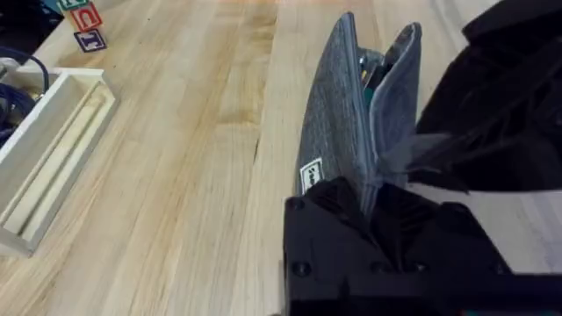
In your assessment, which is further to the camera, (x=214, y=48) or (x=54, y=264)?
(x=214, y=48)

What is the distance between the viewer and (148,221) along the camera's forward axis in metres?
0.268

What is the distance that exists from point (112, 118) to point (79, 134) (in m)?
0.038

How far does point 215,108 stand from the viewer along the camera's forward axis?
346 mm

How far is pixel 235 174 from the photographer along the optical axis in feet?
0.961

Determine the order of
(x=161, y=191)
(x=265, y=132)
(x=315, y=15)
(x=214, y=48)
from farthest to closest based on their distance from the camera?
(x=315, y=15) > (x=214, y=48) > (x=265, y=132) > (x=161, y=191)

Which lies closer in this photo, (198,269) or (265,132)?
(198,269)

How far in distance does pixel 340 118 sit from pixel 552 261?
0.632 ft

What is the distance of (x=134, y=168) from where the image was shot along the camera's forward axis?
0.301 m

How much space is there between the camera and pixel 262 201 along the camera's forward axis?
27.5 centimetres

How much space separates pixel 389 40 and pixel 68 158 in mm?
384

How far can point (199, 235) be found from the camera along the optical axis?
0.847 ft

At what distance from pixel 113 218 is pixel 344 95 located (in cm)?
21.3

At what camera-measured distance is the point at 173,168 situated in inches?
11.81

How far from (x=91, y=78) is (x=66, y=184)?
0.113m

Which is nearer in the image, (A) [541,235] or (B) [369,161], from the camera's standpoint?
(B) [369,161]

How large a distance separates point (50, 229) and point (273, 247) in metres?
0.188

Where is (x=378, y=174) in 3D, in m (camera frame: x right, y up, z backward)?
(0.056, -0.007, -0.181)

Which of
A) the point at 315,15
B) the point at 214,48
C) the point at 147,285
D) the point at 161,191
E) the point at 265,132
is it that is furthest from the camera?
the point at 315,15

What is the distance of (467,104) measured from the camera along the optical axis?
0.441 ft

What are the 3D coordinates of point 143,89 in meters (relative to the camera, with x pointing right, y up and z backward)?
(-0.155, 0.082, -0.369)

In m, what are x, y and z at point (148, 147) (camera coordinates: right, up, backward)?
(-0.128, 0.013, -0.316)

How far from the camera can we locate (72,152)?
30.5 cm
